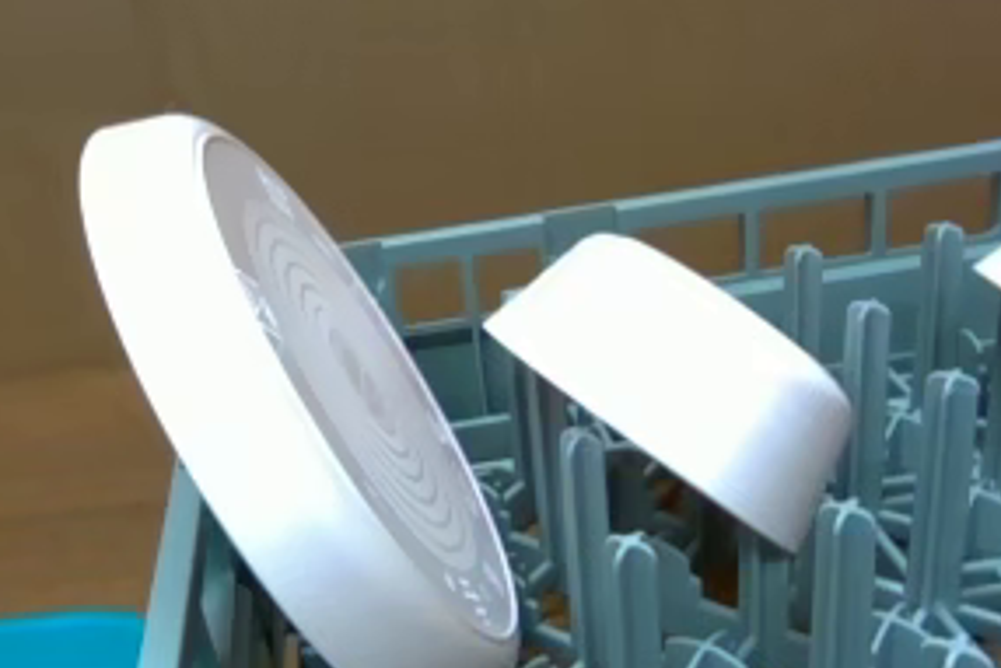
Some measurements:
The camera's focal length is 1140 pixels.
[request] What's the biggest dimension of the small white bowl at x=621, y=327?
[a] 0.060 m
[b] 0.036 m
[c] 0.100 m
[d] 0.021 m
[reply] [c]
